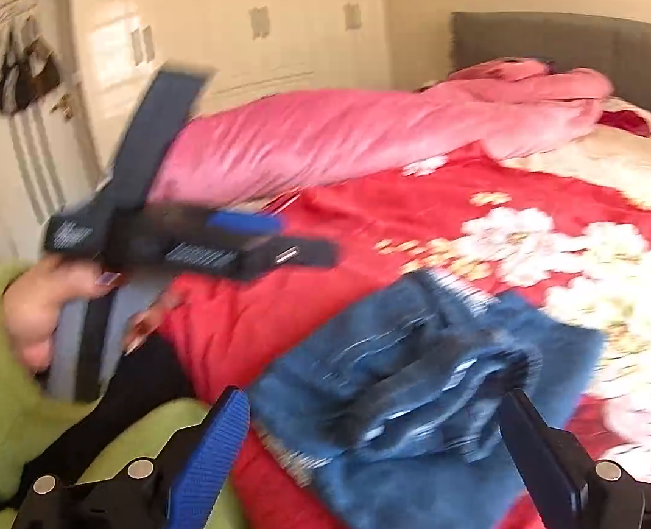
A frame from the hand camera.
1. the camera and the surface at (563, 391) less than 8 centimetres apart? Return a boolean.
false
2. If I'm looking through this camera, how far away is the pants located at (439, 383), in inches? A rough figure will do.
Depth: 8 inches.
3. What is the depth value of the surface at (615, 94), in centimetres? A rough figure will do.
Estimated at 134 centimetres.
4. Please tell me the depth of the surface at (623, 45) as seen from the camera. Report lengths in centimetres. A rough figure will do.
About 121 centimetres.
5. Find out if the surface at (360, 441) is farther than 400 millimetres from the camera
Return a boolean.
false
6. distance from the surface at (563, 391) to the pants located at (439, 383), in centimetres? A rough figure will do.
About 9 centimetres.
